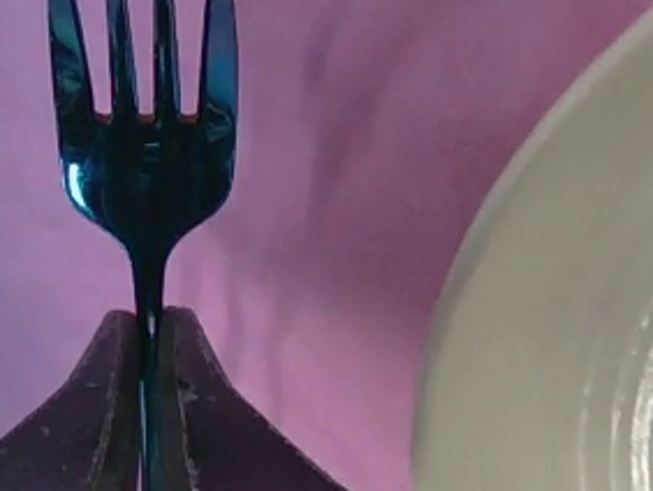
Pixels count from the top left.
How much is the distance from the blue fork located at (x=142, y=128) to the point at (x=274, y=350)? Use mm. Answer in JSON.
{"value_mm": 70}

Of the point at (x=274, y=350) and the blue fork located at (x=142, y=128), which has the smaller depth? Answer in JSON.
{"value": "blue fork located at (x=142, y=128)"}

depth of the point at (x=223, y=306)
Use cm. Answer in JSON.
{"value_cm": 17.8}

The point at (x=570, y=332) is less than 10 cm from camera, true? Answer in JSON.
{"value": false}

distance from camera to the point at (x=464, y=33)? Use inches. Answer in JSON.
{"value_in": 5.1}

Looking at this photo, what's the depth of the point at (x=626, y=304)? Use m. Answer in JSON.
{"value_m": 0.136}

